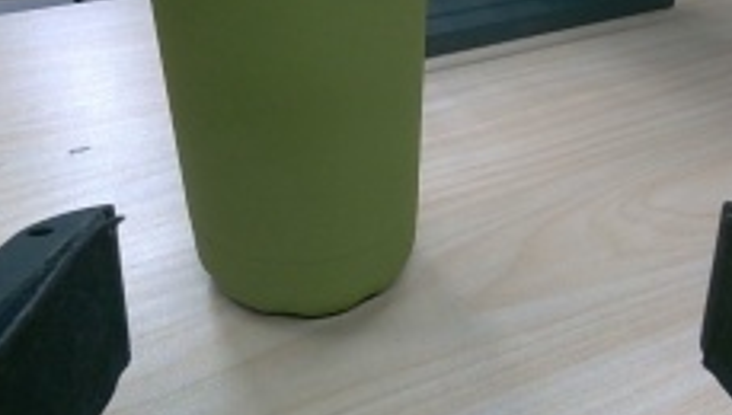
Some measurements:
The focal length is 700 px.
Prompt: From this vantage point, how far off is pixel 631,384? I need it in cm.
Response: ~18.4 cm

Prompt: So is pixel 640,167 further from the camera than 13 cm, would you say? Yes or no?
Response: yes

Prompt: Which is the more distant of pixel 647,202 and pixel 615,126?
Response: pixel 615,126

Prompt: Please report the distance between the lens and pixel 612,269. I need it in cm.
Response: ~22.4 cm

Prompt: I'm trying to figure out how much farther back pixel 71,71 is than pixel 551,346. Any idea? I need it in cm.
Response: ~16.1 cm

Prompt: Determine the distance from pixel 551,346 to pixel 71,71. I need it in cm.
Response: ~28.2 cm

